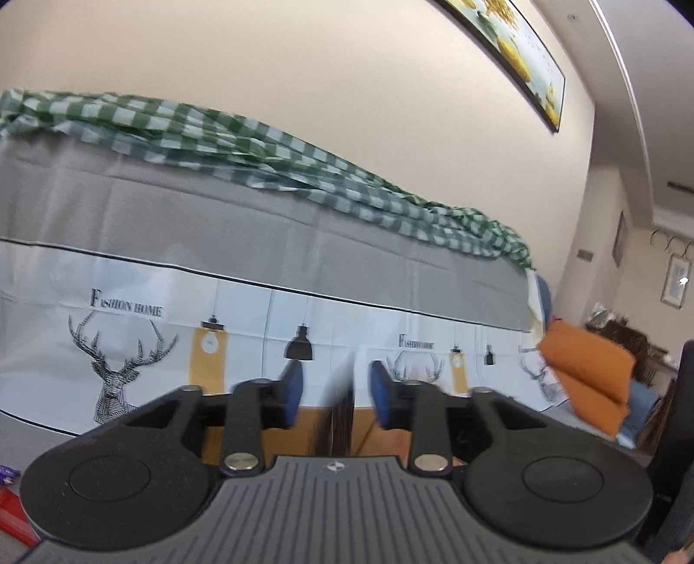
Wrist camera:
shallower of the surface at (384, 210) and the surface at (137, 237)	the surface at (137, 237)
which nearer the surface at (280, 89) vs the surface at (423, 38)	the surface at (280, 89)
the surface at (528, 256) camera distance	1.07 m
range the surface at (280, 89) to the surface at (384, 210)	0.39 m
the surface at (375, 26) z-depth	0.72 m
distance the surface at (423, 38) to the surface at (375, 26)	0.20 m
